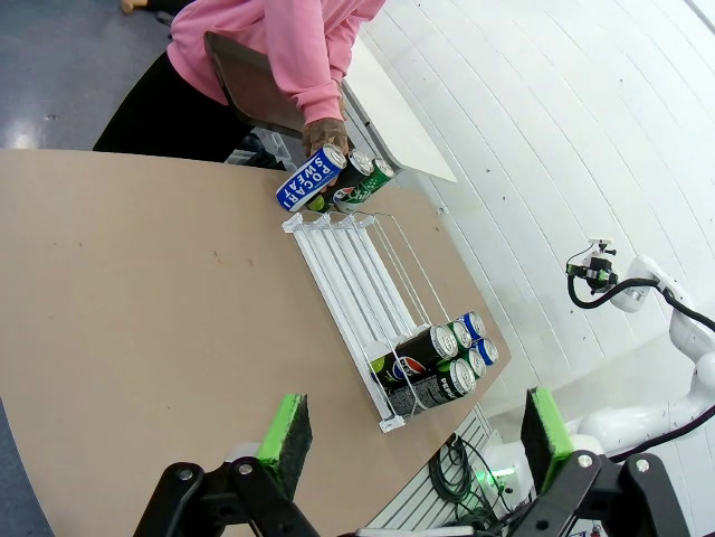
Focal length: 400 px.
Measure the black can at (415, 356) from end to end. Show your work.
Real size ≈ 13.7 cm
Edge pixels: (377, 378), (454, 335)
Apparent size = √((454 − 377)² + (378 − 335)²) = 88 px
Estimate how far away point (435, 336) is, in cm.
56.3
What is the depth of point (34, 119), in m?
1.246
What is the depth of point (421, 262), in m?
0.989
